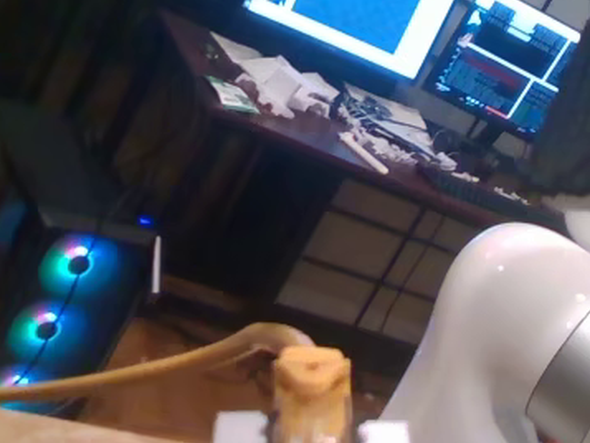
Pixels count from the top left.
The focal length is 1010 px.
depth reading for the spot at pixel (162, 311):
2.42 m.
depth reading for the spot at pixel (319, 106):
1.99 m.
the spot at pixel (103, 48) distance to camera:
2.62 m.
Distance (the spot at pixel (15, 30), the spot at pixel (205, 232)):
0.80 m.
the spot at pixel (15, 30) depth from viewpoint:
2.68 m.
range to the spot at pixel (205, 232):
2.38 m.
